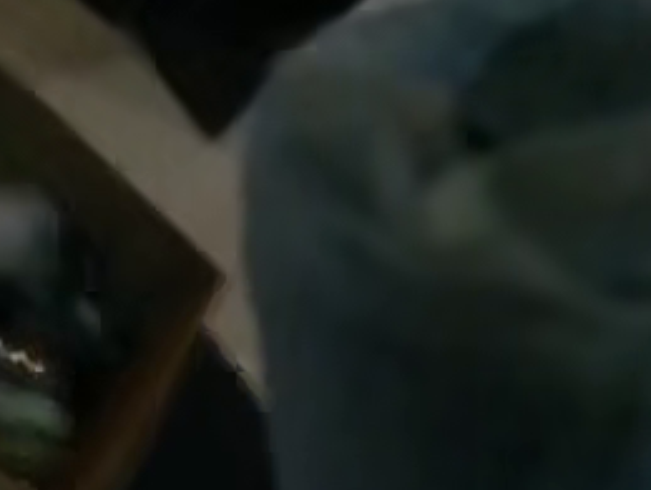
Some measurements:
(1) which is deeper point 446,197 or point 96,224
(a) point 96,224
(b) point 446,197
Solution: a
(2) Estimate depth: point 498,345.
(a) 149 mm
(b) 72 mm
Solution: b
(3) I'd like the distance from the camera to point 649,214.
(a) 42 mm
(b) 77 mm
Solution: b
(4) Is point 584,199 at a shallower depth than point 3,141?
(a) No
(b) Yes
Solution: b
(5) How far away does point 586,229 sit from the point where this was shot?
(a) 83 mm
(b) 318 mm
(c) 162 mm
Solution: a
